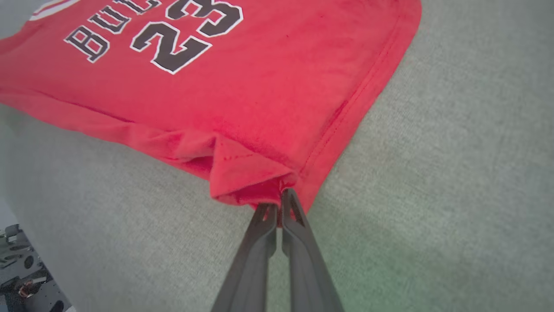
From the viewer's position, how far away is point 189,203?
5.80 inches

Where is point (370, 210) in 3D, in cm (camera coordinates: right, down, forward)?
(5.7, 3.3, 12.9)

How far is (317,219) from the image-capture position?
131 mm

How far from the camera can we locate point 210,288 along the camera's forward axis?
13.0 cm

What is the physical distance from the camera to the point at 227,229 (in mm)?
138

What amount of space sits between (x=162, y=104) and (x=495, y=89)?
0.792ft

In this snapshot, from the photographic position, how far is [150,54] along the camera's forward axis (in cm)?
18.3

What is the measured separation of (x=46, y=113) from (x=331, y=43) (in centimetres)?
25.1

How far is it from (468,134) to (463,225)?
0.193 ft

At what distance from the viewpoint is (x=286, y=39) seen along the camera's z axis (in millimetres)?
165

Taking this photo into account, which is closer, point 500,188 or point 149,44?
point 500,188

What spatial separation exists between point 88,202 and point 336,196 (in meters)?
0.189

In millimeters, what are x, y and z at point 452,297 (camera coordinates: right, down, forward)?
(95, 77, 111)

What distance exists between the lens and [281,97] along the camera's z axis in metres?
0.147

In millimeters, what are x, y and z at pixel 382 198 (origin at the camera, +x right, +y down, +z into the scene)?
(65, 26, 130)

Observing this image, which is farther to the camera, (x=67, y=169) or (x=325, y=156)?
(x=67, y=169)

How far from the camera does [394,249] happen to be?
0.398ft

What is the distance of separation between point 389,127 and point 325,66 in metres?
0.060

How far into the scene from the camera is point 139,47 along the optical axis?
188 mm
